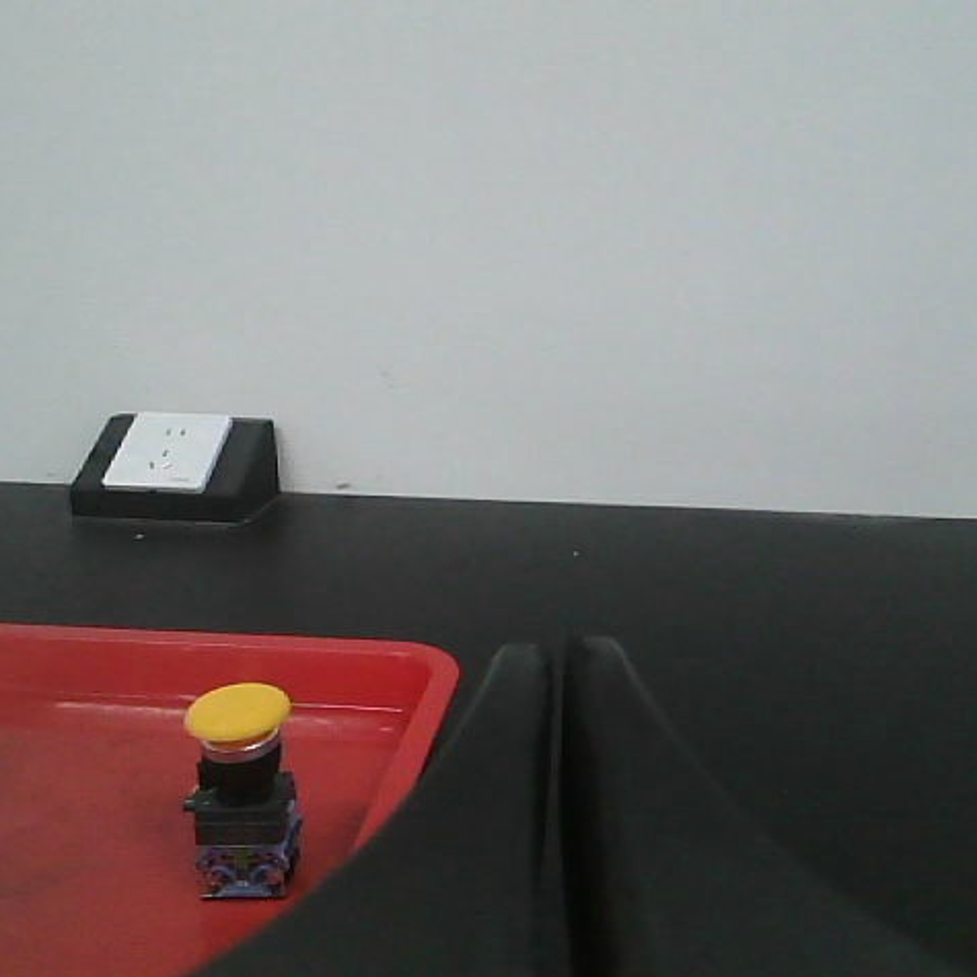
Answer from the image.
1. Is the yellow cap at 235,714 small enough across to fit between gripper fingers set to 1.1 inches?
No
2. Considering only horizontal position, should the tray at 48,755 be moved right or left to be centred in the frame?
right
3. Which horizontal direction in the frame leads the tray at 48,755 to the yellow cap at 235,714?
right
